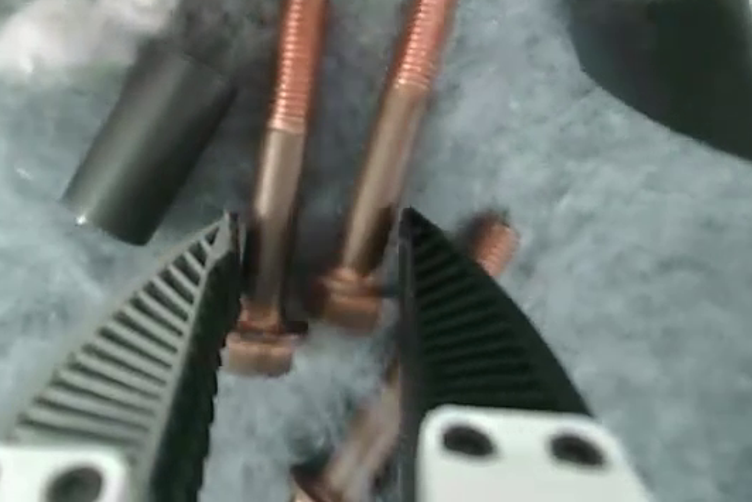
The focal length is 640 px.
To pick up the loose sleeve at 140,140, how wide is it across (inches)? Close to 0.7 inches.
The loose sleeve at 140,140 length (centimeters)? Around 3.4 centimeters long.
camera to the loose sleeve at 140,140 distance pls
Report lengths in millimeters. Its depth is about 113 millimeters.
